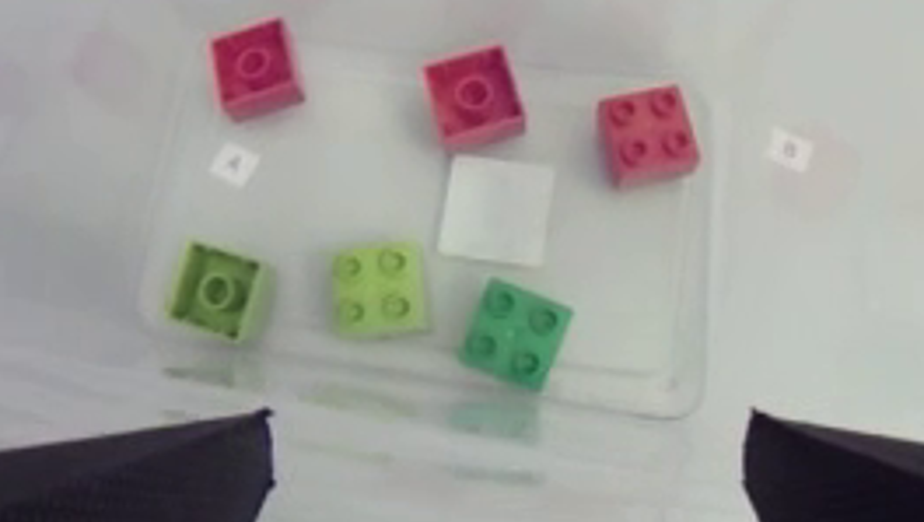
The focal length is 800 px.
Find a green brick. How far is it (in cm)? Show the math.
Location: (516, 338)
Edge pixels: (475, 319), (556, 352)
Span in pixels = √((556 - 475)² + (352 - 319)²) = 87 px
Physical span ≈ 3.1 cm
Distance from the camera = focal length × physical span / span in pixels = 800 × 3.1 / 87 = 28.5 cm
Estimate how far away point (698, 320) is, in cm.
29.7
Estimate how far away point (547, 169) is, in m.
0.32
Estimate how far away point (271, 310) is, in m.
0.29
